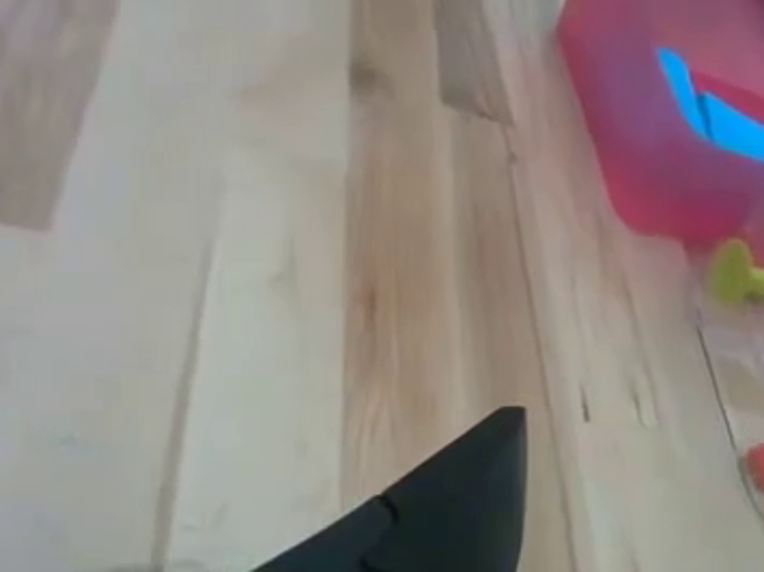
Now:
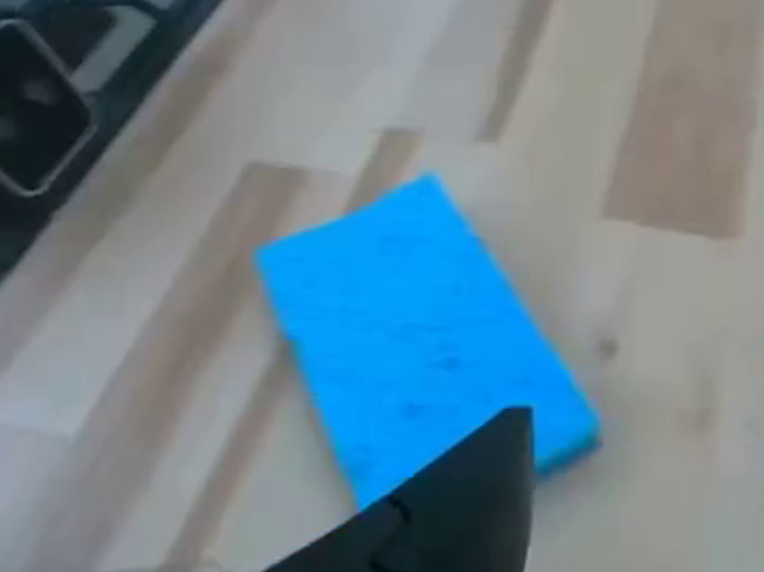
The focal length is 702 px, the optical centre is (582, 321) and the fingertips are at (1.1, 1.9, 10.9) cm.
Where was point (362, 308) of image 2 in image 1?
out of view
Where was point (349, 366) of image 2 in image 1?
out of view
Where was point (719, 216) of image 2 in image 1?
[27, 203]
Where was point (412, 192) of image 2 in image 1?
out of view
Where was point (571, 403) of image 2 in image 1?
out of view
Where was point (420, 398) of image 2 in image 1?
out of view
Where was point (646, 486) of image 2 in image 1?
out of view
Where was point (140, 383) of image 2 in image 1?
out of view
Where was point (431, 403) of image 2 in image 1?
out of view
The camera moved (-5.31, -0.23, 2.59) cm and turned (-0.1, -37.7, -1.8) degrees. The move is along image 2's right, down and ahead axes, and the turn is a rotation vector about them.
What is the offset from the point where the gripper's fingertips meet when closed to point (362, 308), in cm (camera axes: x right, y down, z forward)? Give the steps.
In image 1: out of view, so can't triangulate
Depth ≈ 21.5 cm
Right of the camera = (x - centre x) · depth / focal length = (362 - 582) · 21.5 / 702 = -6.7 cm
Down from the camera = (y - centre y) · depth / focal length = (308 - 321) · 21.5 / 702 = -0.4 cm
From the fingertips = (right, down, depth) - fingertips = (-6.7, -0.4, 21.5) - (1.1, 1.9, 10.9) = (-7.8, -2.3, 10.6) cm
Between the fingers? no
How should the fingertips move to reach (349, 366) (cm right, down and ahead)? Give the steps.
In image 1: out of view, so can't triangulate
Depth ≈ 20.4 cm
Right of the camera = (x - centre x) · depth / focal length = (349 - 582) · 20.4 / 702 = -6.8 cm
Down from the camera = (y - centre y) · depth / focal length = (366 - 321) · 20.4 / 702 = 1.3 cm
From the fingertips = (right, down, depth) - fingertips = (-6.8, 1.3, 20.4) - (1.1, 1.9, 10.9) = (-7.9, -0.6, 9.5) cm
Between the fingers? no
